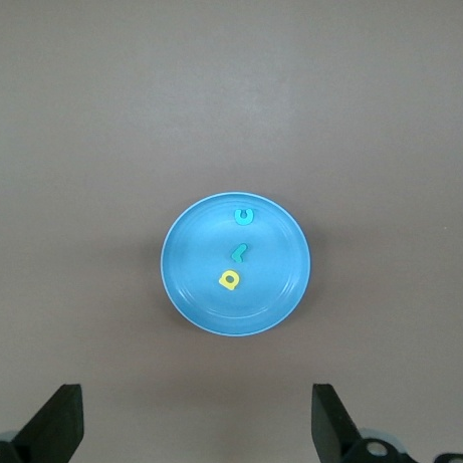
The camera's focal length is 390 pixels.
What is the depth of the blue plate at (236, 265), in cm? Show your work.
Physical span ≈ 19.7 cm
Edges: (161, 264), (309, 264)
Span in the image = 309 − 161 = 148 px
Depth = focal length × physical span ÷ span in the image = 390 × 19.7 ÷ 148 = 51.9 cm
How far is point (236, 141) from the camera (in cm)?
50.6
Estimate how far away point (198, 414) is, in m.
0.590
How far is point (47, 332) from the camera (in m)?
0.568
